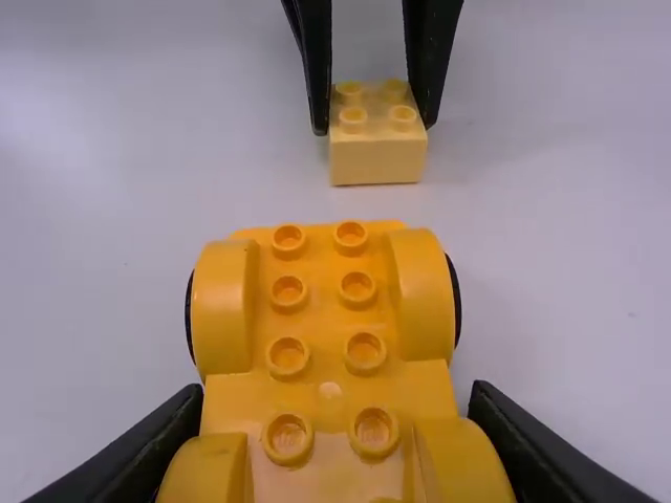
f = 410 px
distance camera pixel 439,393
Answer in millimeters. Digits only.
83
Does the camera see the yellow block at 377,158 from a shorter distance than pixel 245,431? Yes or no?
no
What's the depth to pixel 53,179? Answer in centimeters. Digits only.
15.5
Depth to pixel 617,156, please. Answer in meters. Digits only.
0.157
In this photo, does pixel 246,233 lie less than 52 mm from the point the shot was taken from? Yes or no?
no
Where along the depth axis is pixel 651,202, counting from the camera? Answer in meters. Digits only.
0.142
